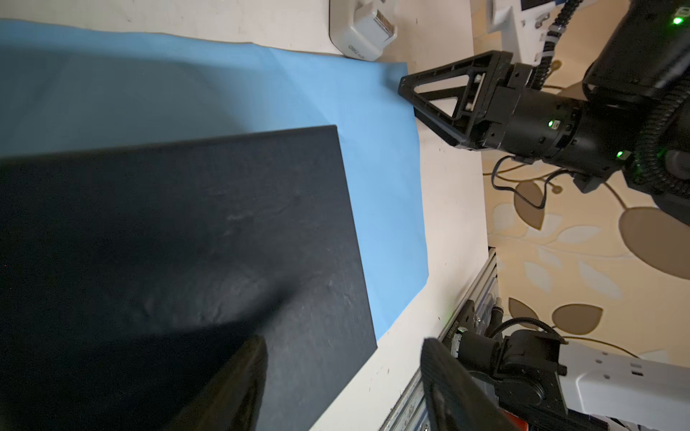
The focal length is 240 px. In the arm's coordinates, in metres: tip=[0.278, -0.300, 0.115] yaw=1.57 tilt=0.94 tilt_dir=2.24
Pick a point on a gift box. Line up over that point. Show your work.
Gift box: at (187, 242)
Spot straight below the gripper: (307, 333)
Error right in the picture ≈ -0.048 m
Error up in the picture ≈ 0.041 m
Picture right, in the arm's axes = (cos(yaw), sin(yaw)) = (cos(1.57), sin(1.57)) = (0.001, 1.000)
Picture up, in the arm's axes = (-sin(yaw), cos(yaw)) = (-1.000, 0.001)
Move = error right * picture right + error up * picture up = -0.048 * (0.001, 1.000) + 0.041 * (-1.000, 0.001) = (-0.041, -0.048) m
Goal = tip + move = (0.278, -0.300) + (-0.041, -0.048) = (0.237, -0.348) m
Length of the move = sqrt((-0.041)^2 + (-0.048)^2) = 0.063 m
Lined up to begin with (within 0.02 m)? 0.063 >= 0.02, so no
